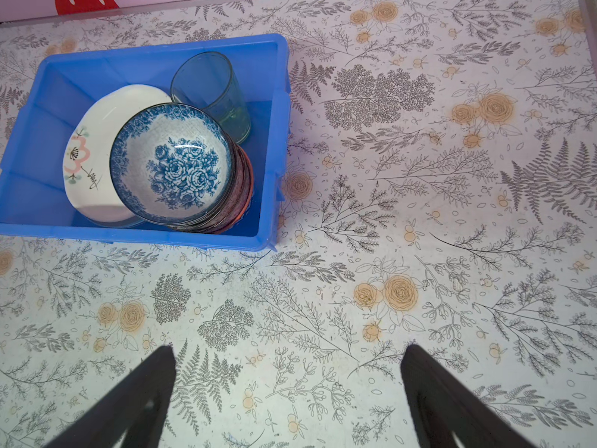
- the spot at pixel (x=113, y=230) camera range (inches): 10.4
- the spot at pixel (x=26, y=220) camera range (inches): 12.8
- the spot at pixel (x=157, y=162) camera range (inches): 10.9
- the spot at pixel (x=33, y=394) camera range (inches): 13.4
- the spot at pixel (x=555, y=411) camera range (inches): 10.5
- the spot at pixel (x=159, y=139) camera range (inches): 10.7
